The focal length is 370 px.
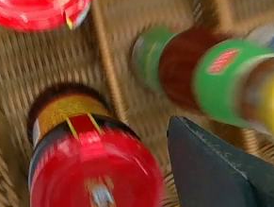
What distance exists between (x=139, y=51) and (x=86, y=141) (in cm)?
12.4

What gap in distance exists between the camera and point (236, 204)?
0.090 m

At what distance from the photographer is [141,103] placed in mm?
322

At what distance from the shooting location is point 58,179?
0.169 metres

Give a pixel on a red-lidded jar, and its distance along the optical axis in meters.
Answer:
(93, 193), 0.175 meters

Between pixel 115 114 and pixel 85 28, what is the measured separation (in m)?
0.074

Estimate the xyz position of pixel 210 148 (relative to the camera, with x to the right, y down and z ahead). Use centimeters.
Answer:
(2.0, 1.3, 11.0)

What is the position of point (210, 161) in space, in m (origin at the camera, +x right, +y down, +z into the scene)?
(0.019, 0.016, 0.106)

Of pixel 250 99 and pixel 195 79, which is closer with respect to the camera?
pixel 250 99

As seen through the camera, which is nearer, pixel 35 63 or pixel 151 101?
pixel 35 63

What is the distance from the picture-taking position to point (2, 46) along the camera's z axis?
11.06 inches

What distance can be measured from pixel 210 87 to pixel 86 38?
14.9cm

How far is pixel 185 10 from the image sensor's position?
0.315m

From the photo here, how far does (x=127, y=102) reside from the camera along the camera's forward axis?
319 mm

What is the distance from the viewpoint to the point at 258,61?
158mm

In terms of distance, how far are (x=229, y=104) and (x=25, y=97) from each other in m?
0.182

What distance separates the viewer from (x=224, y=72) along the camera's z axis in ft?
0.561

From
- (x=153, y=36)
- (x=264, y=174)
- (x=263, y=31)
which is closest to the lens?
(x=264, y=174)
